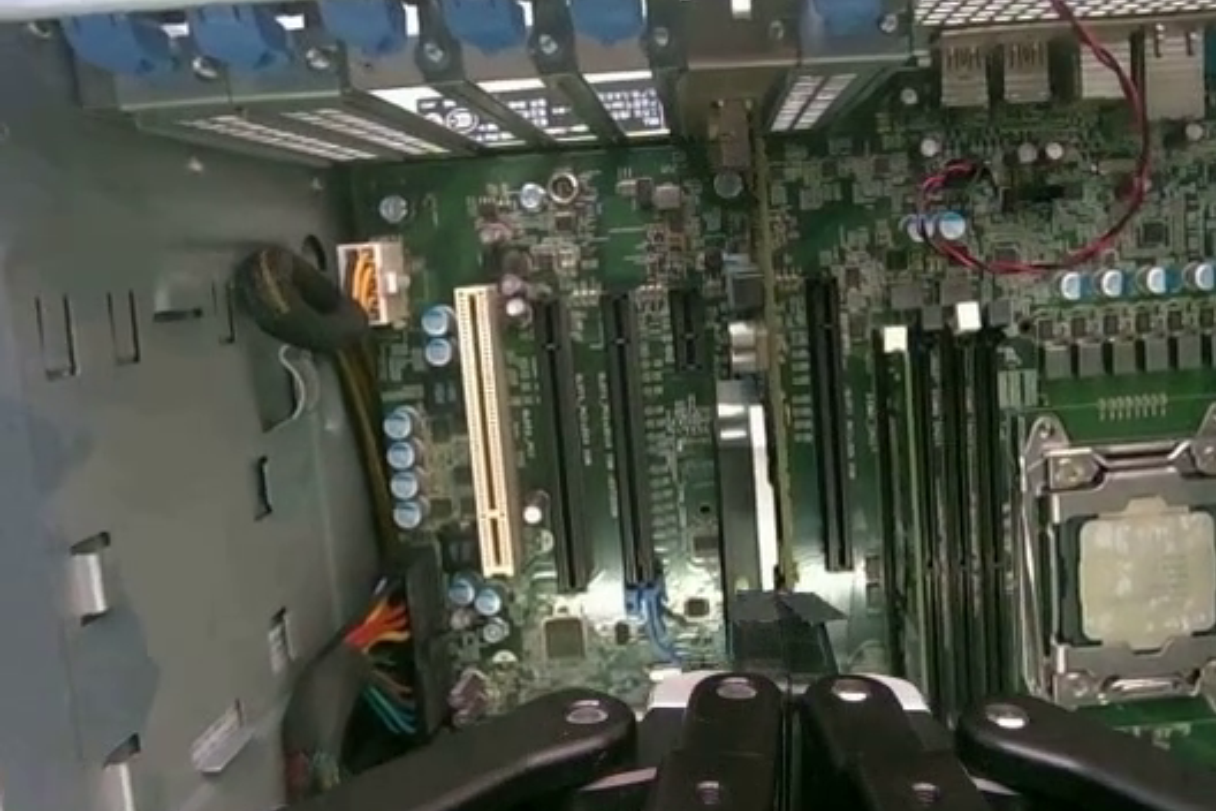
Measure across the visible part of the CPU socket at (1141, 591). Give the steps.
Real span ≈ 8.2 cm
Edges: (1133, 443), (1147, 696)
Apparent span = sqrt((1147 - 1133)^2 + (696 - 443)^2) = 253 px
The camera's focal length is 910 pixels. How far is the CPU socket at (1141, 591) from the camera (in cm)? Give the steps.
Depth = focal length * real span / apparent span = 910 * 8.2 / 253 = 29.5 cm
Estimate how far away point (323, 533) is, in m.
0.246
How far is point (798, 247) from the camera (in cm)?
27.5
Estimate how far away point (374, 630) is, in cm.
24.2
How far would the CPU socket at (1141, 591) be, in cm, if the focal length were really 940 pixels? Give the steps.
Depth = focal length * real span / apparent span = 940 * 8.2 / 253 = 30.5 cm
